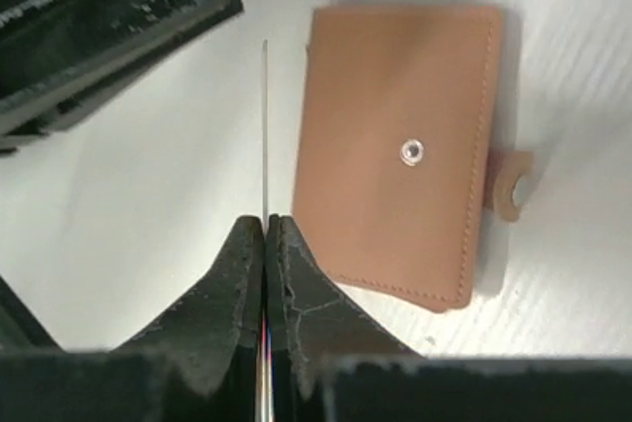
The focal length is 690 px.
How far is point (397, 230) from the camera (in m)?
0.247
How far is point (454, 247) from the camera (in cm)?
23.4
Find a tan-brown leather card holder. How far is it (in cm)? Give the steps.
Pixel: (403, 61)
Edges: (377, 290), (409, 7)
Size in the image = sqrt((409 - 377)**2 + (290 - 7)**2) = 285 px
Real size ~ 10.3 cm
Depth = focal length * real size / size in the image = 690 * 10.3 / 285 = 24.9 cm
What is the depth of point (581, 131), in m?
0.223
